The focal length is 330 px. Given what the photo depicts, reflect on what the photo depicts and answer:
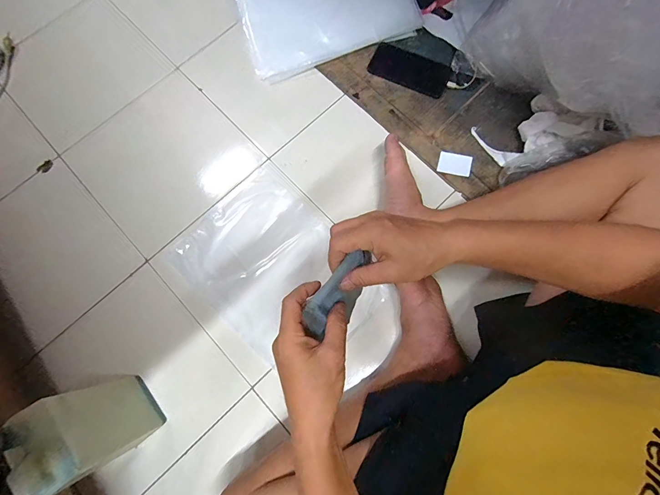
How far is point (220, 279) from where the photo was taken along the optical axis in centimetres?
59.1

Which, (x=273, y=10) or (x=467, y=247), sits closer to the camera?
(x=467, y=247)

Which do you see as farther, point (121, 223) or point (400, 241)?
point (121, 223)

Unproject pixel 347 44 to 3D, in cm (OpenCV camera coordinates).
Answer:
(3.9, -44.0, 70.9)

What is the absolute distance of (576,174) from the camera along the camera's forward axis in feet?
1.467

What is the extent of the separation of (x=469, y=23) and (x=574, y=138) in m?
0.308

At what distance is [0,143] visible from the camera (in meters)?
0.737

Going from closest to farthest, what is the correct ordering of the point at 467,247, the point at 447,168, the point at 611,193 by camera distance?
1. the point at 467,247
2. the point at 611,193
3. the point at 447,168

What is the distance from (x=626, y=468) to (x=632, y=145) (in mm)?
394

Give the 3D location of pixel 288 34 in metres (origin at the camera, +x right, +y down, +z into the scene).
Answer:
(-0.091, -0.466, 0.716)

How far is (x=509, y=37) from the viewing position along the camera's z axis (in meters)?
0.556

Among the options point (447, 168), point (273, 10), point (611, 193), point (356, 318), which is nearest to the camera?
point (611, 193)

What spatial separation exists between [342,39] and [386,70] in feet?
0.411

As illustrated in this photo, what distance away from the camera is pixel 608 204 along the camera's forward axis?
438 mm

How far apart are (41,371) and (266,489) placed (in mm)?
421

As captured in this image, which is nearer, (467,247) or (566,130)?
(467,247)

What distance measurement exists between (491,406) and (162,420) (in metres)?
0.492

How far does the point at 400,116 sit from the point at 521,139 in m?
0.232

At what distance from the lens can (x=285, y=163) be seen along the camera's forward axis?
2.128ft

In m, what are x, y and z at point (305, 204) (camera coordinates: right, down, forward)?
(-0.047, -0.081, 0.625)

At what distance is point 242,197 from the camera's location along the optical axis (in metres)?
0.631

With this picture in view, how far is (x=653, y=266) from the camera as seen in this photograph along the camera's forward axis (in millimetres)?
284

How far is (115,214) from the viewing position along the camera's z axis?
25.57 inches
